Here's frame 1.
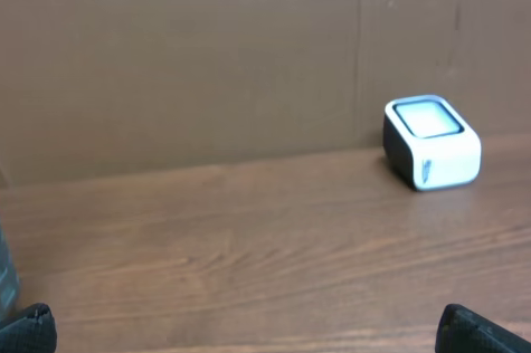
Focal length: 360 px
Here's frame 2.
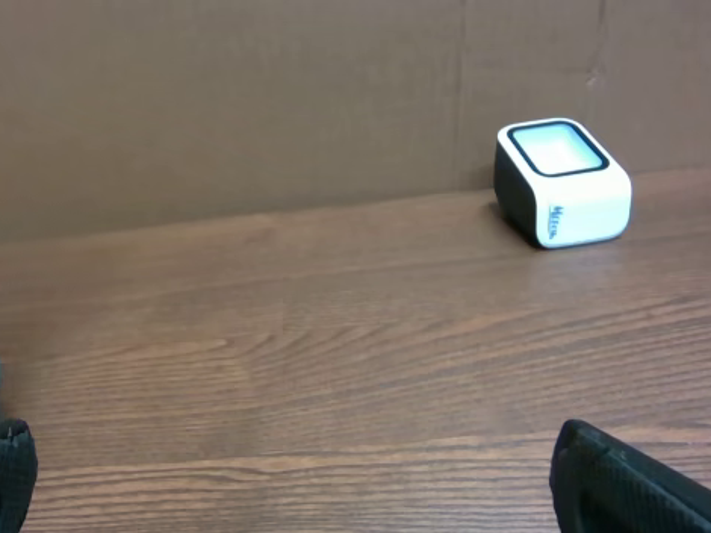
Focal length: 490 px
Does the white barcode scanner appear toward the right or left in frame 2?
Right

